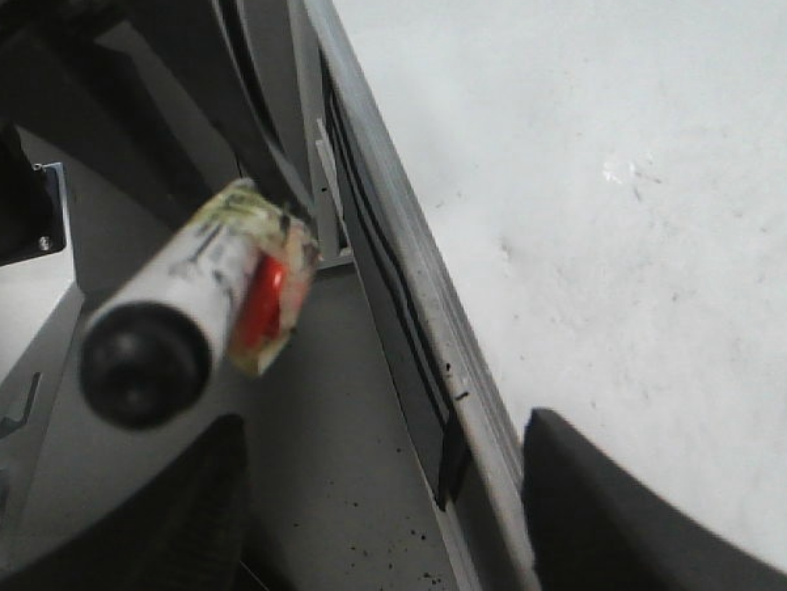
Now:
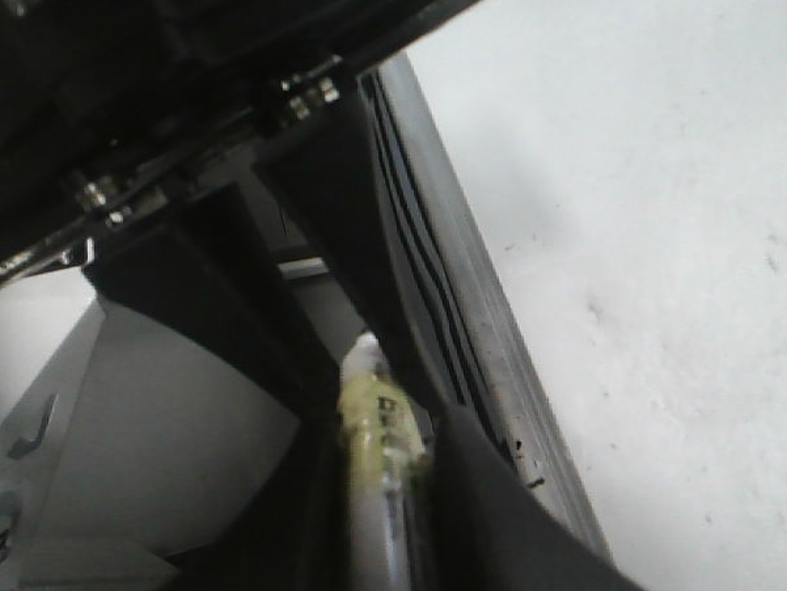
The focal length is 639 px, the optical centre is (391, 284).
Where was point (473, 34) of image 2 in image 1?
[405, 24]
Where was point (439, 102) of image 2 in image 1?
[378, 86]
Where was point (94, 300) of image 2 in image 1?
[74, 282]
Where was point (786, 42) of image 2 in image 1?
[648, 14]
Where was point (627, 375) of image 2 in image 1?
[532, 298]
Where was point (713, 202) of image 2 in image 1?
[594, 150]
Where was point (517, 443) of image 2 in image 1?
[447, 365]
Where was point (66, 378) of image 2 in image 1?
[48, 357]
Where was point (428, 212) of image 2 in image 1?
[370, 180]
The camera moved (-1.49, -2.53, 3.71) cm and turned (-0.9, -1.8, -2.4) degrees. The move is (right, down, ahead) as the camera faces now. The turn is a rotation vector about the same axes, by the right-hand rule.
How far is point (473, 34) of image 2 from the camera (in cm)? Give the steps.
Match in image 1: (405, 24)
Lens distortion: small
Corrected for the turn = (405, 24) rotated by (0.9, 1.8, 2.4) degrees = (436, 13)
Disparity in x = 436 - 473 = -37 px
Pixels from centre = 436 - 391 = 45 px
Depth = (focal length * move right - pixels from centre * move ahead) / disparity = (639 * (-1.49) - 45 * 3.71) / (-37) = (-952.11 - 166.95) / (-37) = -1119.06 / (-37) = 30.2 cm
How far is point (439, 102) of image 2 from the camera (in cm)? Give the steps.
Match in image 1: (378, 86)
Lens distortion: small
Corrected for the turn = (378, 86) rotated by (0.9, 1.8, 2.4) degrees = (407, 75)
Disparity in x = 407 - 439 = -32 px
Pixels from centre = 407 - 391 = 16 px
Depth = (focal length * move right - pixels from centre * move ahead) / disparity = (639 * (-1.49) - 16 * 3.71) / (-32) = (-952.11 - 59.36) / (-32) = -1011.47 / (-32) = 31.6 cm
